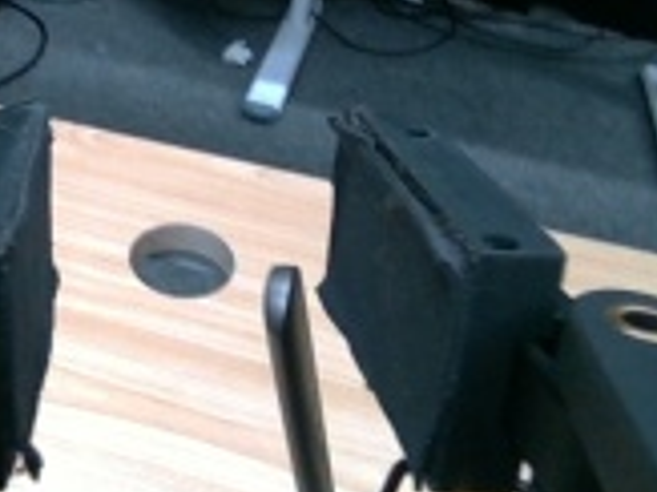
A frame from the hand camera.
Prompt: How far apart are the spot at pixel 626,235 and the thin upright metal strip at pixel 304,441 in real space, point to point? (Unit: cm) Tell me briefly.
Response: approx 151.7 cm

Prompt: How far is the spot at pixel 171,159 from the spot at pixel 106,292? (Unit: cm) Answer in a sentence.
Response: That's roughly 10.6 cm.

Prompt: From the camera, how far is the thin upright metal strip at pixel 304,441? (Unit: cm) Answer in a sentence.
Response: It's roughly 13.6 cm from the lens.

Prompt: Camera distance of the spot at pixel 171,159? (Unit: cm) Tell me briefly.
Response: Roughly 47.1 cm from the viewpoint.

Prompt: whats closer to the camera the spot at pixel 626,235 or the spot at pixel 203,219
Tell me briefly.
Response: The spot at pixel 203,219, by the look of it.

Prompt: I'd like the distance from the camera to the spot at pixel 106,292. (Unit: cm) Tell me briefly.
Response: Close to 39.2 cm.

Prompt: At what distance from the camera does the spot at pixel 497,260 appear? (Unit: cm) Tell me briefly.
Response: Close to 8.0 cm.

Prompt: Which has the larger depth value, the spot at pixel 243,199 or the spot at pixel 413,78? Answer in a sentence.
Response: That would be the spot at pixel 413,78.

